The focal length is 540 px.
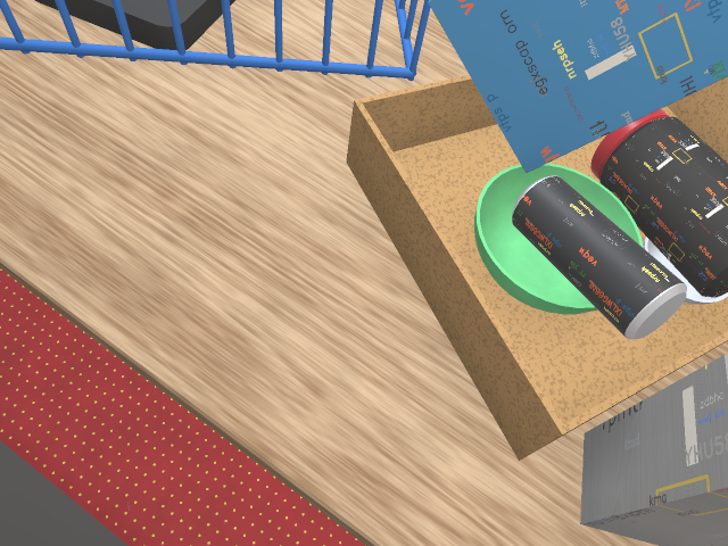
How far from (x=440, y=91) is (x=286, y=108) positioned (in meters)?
0.156

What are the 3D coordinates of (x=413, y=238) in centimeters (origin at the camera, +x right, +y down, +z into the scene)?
(4.0, -2.8, 42.5)

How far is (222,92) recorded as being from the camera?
535mm

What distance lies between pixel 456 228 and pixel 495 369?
0.505 feet

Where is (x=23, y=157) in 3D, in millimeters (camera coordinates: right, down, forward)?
(-278, -95, 470)

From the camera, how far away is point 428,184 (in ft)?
1.648

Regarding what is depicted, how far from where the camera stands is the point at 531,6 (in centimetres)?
37.2

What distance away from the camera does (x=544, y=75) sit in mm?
400

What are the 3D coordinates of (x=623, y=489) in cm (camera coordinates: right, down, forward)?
(16.1, 13.4, 32.1)

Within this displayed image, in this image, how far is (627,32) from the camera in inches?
14.55

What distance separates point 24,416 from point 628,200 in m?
0.972

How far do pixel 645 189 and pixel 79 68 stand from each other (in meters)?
0.518

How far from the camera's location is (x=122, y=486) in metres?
0.900

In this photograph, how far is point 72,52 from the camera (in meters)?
0.528

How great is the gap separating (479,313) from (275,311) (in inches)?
6.21

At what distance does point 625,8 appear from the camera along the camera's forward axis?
0.361 meters

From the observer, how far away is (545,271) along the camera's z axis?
0.463 m

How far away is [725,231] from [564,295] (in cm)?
12.9
